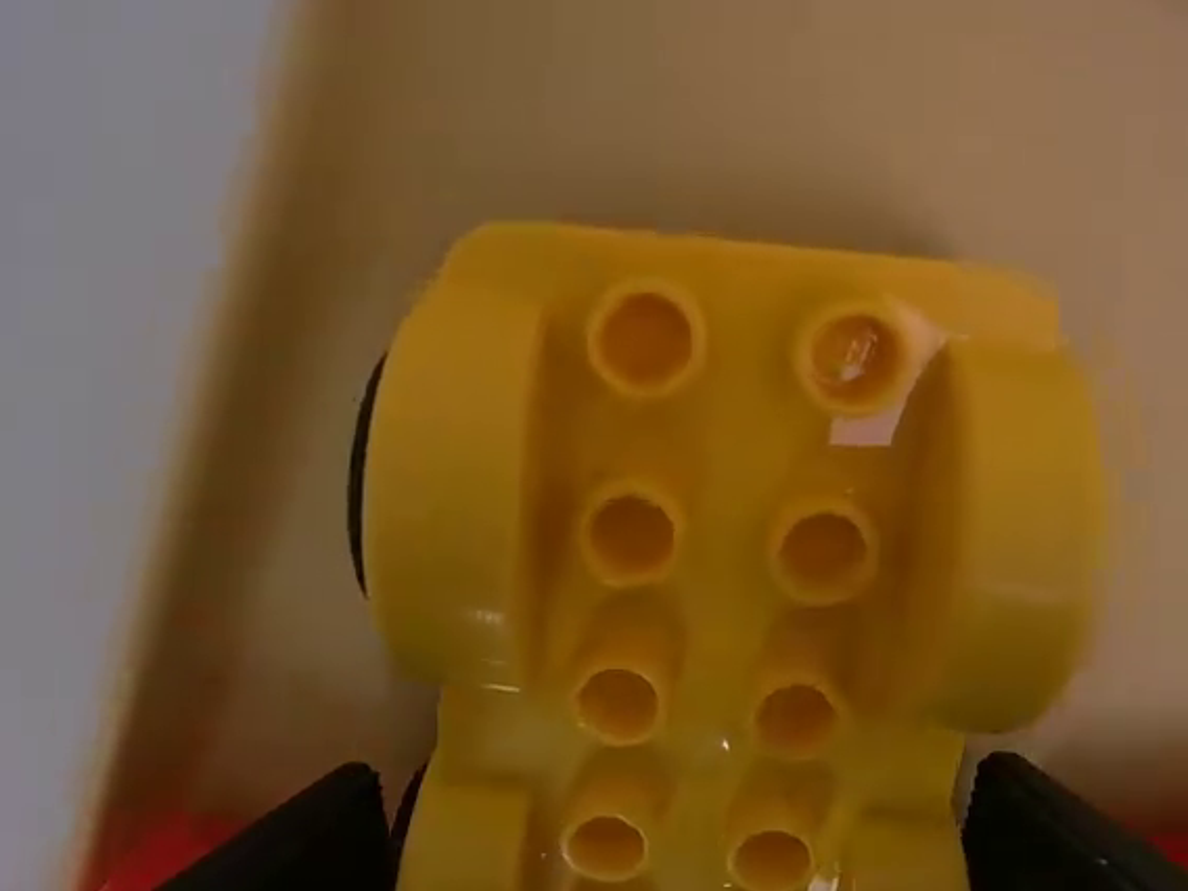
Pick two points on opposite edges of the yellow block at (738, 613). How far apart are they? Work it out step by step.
Physical size ≈ 5.5 cm
Edges: (375, 613), (1090, 613)
Apparent size = 1090 - 375 = 715 px
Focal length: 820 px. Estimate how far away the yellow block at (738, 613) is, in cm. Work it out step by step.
Depth = focal length · physical size / apparent size = 820 · 5.5 / 715 = 6.3 cm
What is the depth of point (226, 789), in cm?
11.2
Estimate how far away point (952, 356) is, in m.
0.065
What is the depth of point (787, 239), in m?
0.085
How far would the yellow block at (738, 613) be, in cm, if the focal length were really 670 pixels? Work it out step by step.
Depth = focal length · physical size / apparent size = 670 · 5.5 / 715 = 5.2 cm
